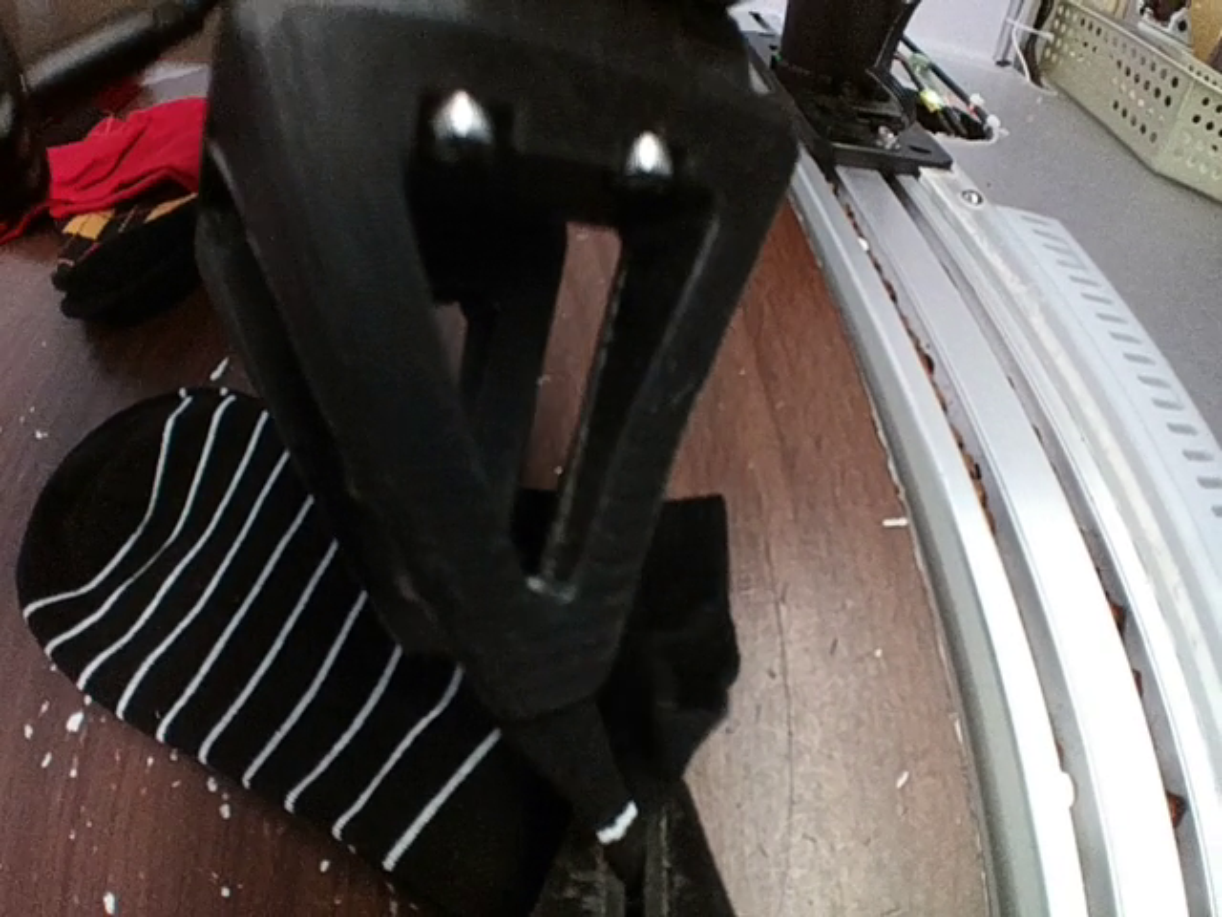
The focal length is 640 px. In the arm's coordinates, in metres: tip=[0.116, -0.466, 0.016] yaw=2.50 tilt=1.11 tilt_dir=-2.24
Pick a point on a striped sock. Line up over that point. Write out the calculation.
Striped sock: at (209, 614)
Going straight down, the gripper lands at: (632, 811)
Offset right in the image ~ -0.087 m
Offset up in the image ~ 0.029 m
Image right, in the arm's axes = (cos(yaw), sin(yaw)) = (cos(2.50), sin(2.50)) = (-0.801, 0.598)
Image up, in the arm's axes = (-sin(yaw), cos(yaw)) = (-0.598, -0.801)
Move = offset right * image right + offset up * image up = -0.087 * (-0.801, 0.598) + 0.029 * (-0.598, -0.801) = (0.052, -0.075) m
New position = tip + move = (0.116, -0.466) + (0.052, -0.075) = (0.168, -0.541) m
Distance to move = sqrt(0.052**2 + (-0.075)**2) = 0.091 m
Lined up before the move (within 0.02 m)? 0.091 >= 0.02, so no
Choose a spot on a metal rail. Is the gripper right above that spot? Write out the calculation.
Metal rail: at (1033, 574)
Going straight down, the gripper lands at: (632, 811)
Offset right in the image ~ 0.094 m
Offset up in the image ~ 0.046 m
Image right, in the arm's axes = (cos(yaw), sin(yaw)) = (cos(2.50), sin(2.50)) = (-0.801, 0.598)
Image up, in the arm's axes = (-sin(yaw), cos(yaw)) = (-0.598, -0.801)
Move = offset right * image right + offset up * image up = 0.094 * (-0.801, 0.598) + 0.046 * (-0.598, -0.801) = (-0.103, 0.019) m
New position = tip + move = (0.116, -0.466) + (-0.103, 0.019) = (0.013, -0.447) m
Distance to move = sqrt((-0.103)**2 + 0.019**2) = 0.105 m
Lined up (within 0.02 m)? 0.105 >= 0.02, so no
